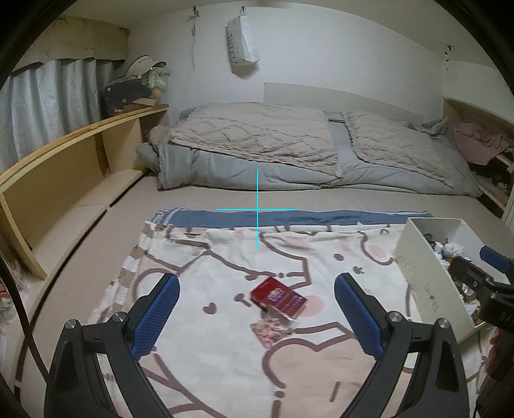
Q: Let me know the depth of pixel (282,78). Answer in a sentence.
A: The depth is 85.7 centimetres.
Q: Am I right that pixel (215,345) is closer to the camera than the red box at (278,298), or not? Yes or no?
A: Yes.
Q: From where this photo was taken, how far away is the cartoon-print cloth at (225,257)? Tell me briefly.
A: Maybe 41.7 centimetres.
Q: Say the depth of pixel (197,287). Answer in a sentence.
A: The depth is 35.3 centimetres.
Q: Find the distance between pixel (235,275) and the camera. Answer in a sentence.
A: Its depth is about 38.4 centimetres.
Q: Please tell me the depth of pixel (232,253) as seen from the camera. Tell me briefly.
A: Depth: 42.4 centimetres.
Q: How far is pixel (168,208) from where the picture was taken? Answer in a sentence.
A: I'd estimate 59.2 centimetres.
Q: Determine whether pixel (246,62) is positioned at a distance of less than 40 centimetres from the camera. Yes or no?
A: No.
